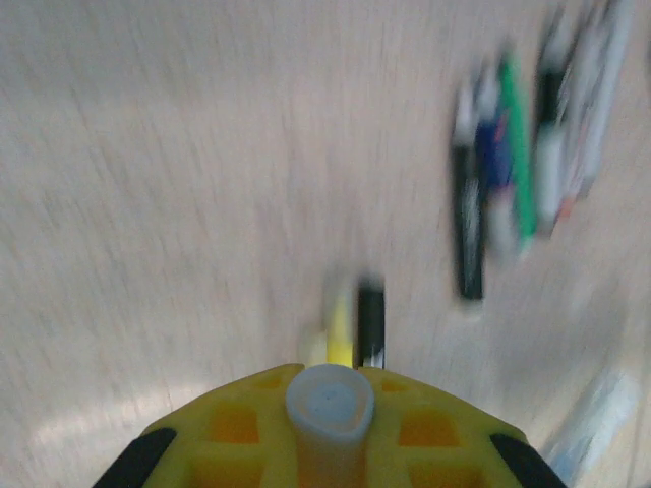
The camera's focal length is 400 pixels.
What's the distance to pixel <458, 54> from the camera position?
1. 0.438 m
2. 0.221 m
2. 0.221 m
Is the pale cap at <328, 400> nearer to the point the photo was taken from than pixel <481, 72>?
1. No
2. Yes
2. Yes
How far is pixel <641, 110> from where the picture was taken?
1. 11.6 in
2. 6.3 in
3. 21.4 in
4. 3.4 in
1. 11.6 in
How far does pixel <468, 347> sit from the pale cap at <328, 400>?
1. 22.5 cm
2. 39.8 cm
1. 22.5 cm
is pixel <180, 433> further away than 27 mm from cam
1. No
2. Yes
2. Yes
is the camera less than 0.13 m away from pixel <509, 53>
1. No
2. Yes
1. No
